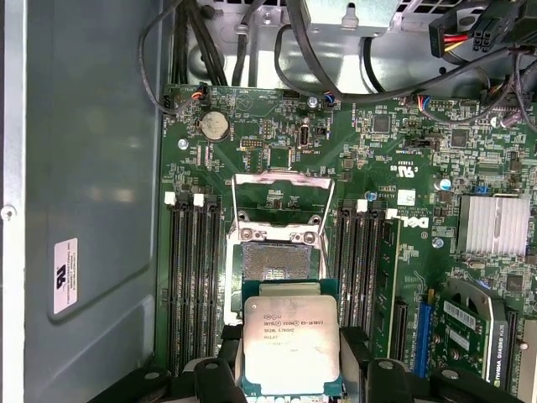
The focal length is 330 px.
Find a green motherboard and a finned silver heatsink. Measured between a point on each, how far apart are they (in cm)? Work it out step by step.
Green motherboard: pixel (401, 170), depth ~ 24.6 cm
Finned silver heatsink: pixel (492, 224), depth ~ 23.9 cm
Offset across the image ~ 7.6 cm
Depth offset = 24.6 - 23.9 = 0.7 cm
Total distance = sqrt(offset across the image**2 + depth offset**2) = sqrt(7.6**2 + 0.7**2) = 7.6 cm
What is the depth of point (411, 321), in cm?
25.3
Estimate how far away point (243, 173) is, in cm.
24.8
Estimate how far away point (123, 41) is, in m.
0.185
